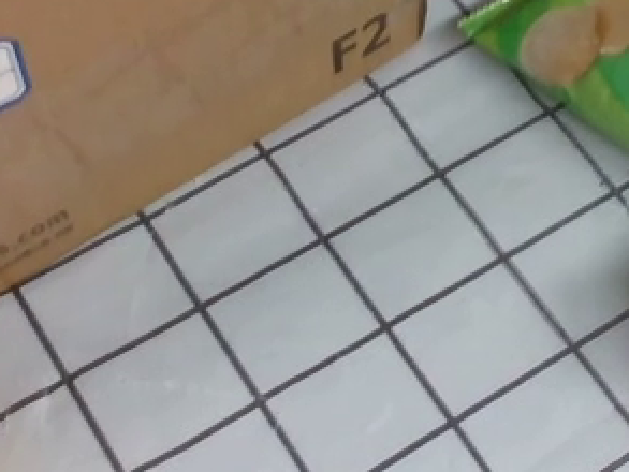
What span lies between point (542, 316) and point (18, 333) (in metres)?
0.173

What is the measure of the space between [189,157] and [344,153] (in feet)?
0.185

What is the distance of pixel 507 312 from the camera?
1.420ft

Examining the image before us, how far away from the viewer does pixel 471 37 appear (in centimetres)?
48.7

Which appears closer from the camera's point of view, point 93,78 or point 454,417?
point 93,78

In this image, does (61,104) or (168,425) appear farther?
(168,425)

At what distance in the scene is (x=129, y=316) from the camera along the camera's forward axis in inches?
17.22

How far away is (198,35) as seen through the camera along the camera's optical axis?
0.390 meters

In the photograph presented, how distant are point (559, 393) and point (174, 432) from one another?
125 mm

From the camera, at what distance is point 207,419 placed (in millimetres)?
419

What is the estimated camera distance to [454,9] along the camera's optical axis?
19.50 inches

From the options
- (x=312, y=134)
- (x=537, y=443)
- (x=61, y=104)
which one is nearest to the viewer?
(x=61, y=104)

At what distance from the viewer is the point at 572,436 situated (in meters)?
0.411

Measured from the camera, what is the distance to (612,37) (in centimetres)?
44.4

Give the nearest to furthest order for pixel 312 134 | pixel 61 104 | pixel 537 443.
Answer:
pixel 61 104
pixel 537 443
pixel 312 134

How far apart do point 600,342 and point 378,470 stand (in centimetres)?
8.6

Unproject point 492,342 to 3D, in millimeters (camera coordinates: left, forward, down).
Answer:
(-59, 427, 35)

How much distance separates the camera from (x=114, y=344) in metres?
0.433

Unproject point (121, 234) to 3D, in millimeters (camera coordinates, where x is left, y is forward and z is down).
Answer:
(66, 452, 0)

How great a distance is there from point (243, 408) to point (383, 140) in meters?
0.113

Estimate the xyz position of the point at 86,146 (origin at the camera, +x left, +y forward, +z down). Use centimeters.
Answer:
(6.9, 40.1, -2.7)

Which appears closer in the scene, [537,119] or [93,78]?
[93,78]
